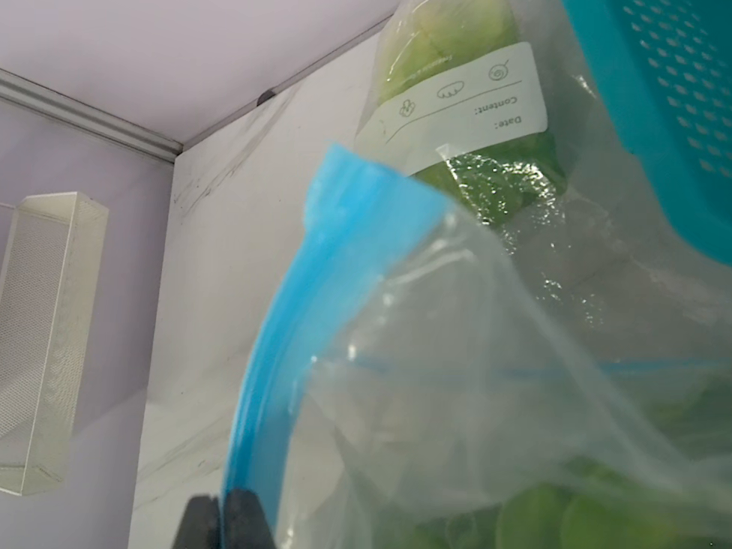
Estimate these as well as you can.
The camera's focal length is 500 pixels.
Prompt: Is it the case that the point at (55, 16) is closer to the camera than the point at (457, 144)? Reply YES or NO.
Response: NO

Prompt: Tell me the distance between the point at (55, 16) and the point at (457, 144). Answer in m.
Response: about 0.502 m

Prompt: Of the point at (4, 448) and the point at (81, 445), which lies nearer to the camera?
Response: the point at (4, 448)

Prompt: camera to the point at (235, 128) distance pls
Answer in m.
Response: about 0.682 m

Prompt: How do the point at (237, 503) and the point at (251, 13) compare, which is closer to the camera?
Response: the point at (237, 503)

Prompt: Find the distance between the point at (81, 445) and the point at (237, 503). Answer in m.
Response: about 0.724 m

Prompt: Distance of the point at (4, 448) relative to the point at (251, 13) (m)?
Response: about 0.577 m

